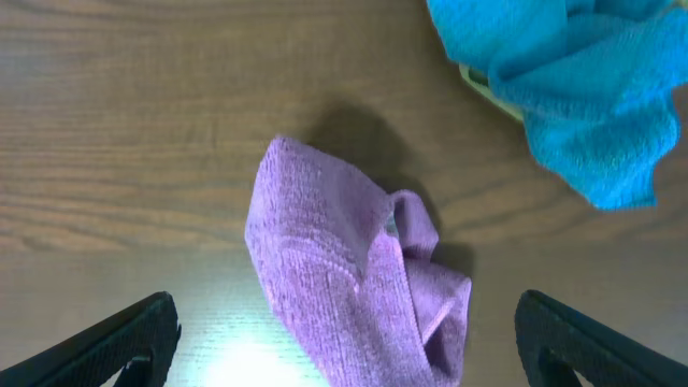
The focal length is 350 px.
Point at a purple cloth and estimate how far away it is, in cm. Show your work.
Position in the image: (369, 304)
Endpoints: (251, 256), (466, 277)
Apparent span = sqrt((466 - 251)**2 + (277 - 256)**2) = 216 px
Actual span ~ 14.6 cm
Distance = focal length * actual span / apparent span = 350 * 14.6 / 216 = 23.7 cm
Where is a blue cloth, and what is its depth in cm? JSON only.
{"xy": [582, 59], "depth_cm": 19.4}
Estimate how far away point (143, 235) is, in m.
0.294
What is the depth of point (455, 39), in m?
0.239
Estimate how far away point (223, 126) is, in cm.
29.1
